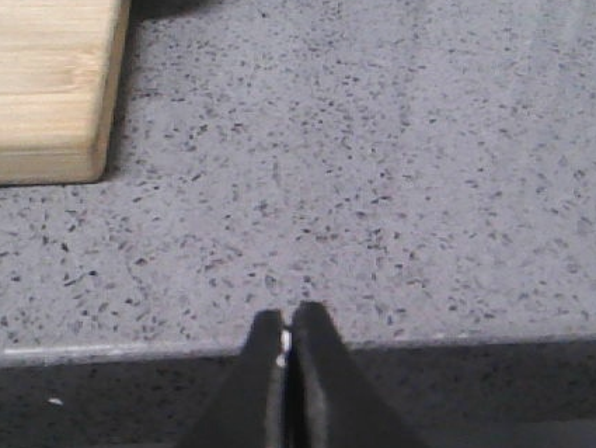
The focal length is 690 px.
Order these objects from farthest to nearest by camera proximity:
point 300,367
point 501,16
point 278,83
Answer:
1. point 501,16
2. point 278,83
3. point 300,367

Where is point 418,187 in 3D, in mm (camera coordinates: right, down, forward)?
(33, -10, 192)

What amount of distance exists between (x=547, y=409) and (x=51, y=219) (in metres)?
0.131

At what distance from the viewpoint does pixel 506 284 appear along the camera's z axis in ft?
0.554

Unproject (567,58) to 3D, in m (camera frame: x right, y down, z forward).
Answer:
(0.095, -0.059, 0.244)

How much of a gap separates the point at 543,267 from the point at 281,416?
0.362 ft

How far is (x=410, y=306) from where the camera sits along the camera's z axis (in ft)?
0.534

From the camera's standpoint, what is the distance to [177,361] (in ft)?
0.497

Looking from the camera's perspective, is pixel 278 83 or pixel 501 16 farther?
pixel 501 16

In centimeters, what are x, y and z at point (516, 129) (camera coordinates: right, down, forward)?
(6.7, -2.9, 21.3)

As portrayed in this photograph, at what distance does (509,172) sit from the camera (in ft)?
0.652

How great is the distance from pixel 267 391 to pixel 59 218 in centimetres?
10.8

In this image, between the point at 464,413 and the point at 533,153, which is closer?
the point at 464,413

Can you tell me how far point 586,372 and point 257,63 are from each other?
13.8cm

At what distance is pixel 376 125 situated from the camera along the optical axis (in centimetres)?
21.2

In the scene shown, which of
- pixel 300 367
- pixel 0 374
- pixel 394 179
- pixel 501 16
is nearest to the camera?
pixel 300 367

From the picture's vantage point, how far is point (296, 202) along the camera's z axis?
0.608 feet

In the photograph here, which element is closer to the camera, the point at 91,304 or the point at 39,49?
the point at 91,304

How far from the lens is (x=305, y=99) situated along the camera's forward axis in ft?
0.720

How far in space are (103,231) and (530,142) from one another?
0.416 ft

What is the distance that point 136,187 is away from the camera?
0.612 feet

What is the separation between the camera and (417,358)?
0.158 meters
